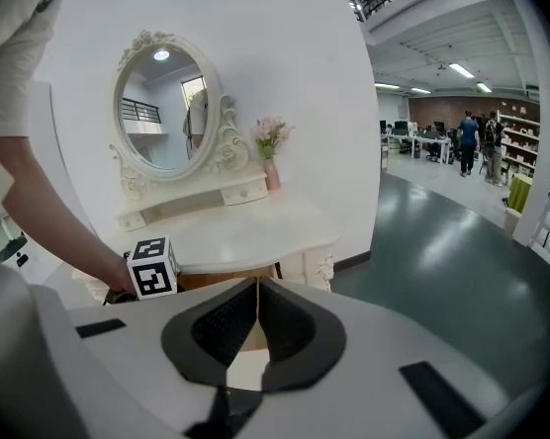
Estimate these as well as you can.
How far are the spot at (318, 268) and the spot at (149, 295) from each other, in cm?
About 37.3 centimeters apart.
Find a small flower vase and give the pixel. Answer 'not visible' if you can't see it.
(270, 171)
